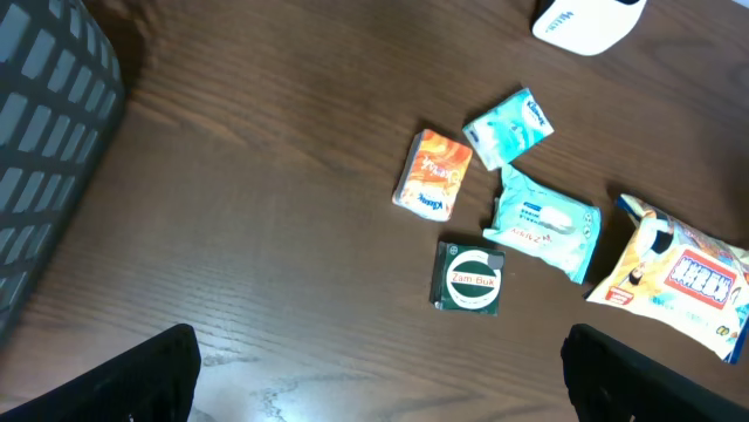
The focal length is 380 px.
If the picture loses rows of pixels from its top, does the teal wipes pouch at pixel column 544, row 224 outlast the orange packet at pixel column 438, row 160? Yes
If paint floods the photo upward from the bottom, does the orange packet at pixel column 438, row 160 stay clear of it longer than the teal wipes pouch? Yes
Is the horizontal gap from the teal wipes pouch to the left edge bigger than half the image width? Yes
